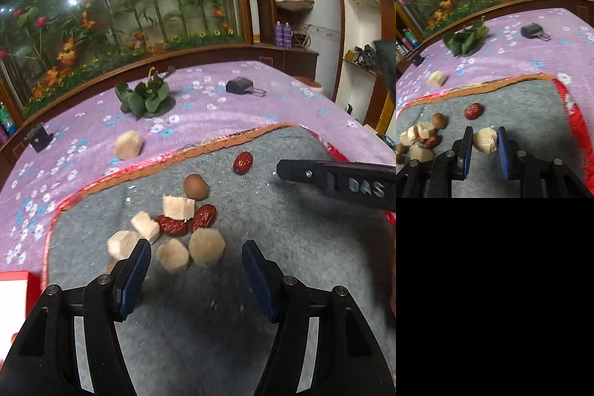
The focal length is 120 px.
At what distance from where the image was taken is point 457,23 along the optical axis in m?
1.065

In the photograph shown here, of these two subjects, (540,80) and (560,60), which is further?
(560,60)

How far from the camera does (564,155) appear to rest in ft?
0.333

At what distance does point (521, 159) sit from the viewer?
75 mm

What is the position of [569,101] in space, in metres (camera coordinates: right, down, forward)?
(0.091, 0.003, 0.128)

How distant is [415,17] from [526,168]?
1752mm

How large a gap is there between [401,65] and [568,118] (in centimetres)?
196.1

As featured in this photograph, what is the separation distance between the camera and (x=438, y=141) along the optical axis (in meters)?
0.166

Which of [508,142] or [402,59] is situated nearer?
[508,142]

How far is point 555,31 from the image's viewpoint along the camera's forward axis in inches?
10.34

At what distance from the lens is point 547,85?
0.148m

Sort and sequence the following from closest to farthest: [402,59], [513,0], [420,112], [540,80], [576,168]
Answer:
[576,168]
[540,80]
[420,112]
[513,0]
[402,59]

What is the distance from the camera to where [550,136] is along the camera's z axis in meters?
0.120

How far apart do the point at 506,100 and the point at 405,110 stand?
0.876ft

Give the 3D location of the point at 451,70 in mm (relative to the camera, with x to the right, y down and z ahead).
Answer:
(-117, -79, 308)

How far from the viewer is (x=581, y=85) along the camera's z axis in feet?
0.486

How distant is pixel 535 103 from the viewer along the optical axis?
0.490 feet

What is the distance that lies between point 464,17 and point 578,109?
1.368 m

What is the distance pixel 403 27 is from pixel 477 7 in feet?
3.568

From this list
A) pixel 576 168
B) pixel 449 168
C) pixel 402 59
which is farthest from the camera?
pixel 402 59

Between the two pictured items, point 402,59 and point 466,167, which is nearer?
point 466,167

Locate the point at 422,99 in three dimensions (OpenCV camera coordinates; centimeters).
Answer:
(-17.0, 0.0, 25.1)

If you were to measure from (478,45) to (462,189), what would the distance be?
13.98 inches
